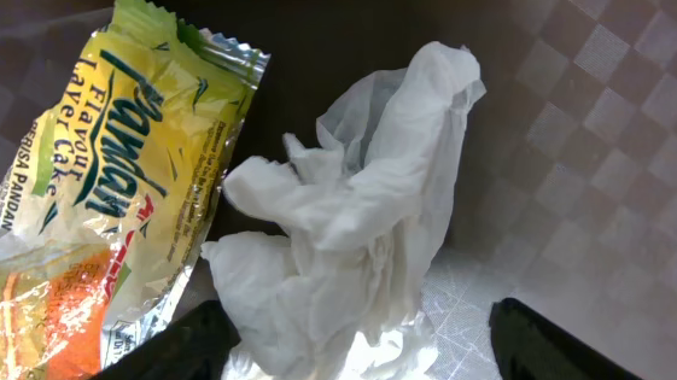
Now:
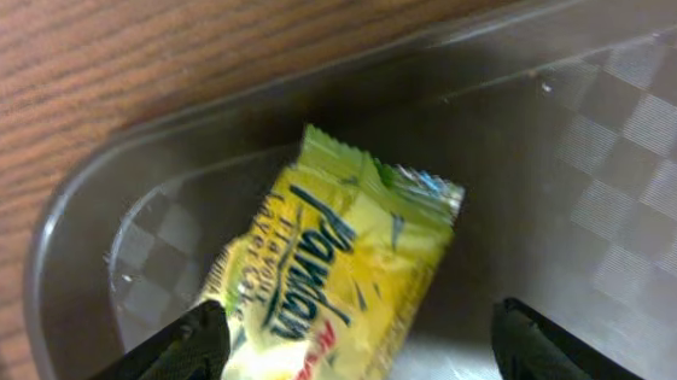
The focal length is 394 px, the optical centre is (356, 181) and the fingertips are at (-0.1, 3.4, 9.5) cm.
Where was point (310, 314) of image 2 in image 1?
[129, 188]
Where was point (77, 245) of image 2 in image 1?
out of view
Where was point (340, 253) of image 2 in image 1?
[153, 123]
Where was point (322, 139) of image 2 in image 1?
out of view
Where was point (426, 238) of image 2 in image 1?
[222, 98]
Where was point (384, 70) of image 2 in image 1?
out of view
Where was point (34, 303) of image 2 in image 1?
out of view
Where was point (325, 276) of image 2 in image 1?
[140, 147]
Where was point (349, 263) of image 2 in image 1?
[160, 132]
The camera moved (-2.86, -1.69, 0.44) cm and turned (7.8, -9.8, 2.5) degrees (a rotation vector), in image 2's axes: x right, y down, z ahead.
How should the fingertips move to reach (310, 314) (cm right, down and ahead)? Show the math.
In image 1: (129, 188)
Lens distortion: small
Without the rotation = (129, 188) rotated by (-7.8, 9.8, -2.5) degrees = (211, 247)
Shift in x = 211 − 310 = -99 px
Pixels from centre = 211 − 356 = -145 px
Depth = (focal length × move right − pixels from centre × move ahead) ÷ shift = (394 × (-2.86) − (-145) × 0.44) ÷ (-99) = (-1126.84 − (-63.8)) ÷ (-99) = -1063.04 ÷ (-99) = 10.7 cm
Right of the camera = (x − centre x) × depth ÷ focal length = (310 − 356) × 10.7 ÷ 394 = -1.2 cm
Down from the camera = (y − centre y) × depth ÷ focal length = (314 − 181) × 10.7 ÷ 394 = 3.6 cm
From the fingertips = (right, down, depth) − fingertips = (-1.2, 3.6, 10.7) − (-0.1, 3.4, 9.5) = (-1.1, 0.2, 1.2) cm
Between the fingers? maybe
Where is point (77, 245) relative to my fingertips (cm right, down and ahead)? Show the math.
In image 1: out of view, so can't triangulate
Depth ≈ 11.5 cm
Right of the camera ≈ -8.3 cm
Down from the camera ≈ 1.9 cm
From the fingertips = (right, down, depth) − fingertips = (-8.3, 1.9, 11.5) − (-0.1, 3.4, 9.5) = (-8.2, -1.5, 2.0) cm
Between the fingers? no
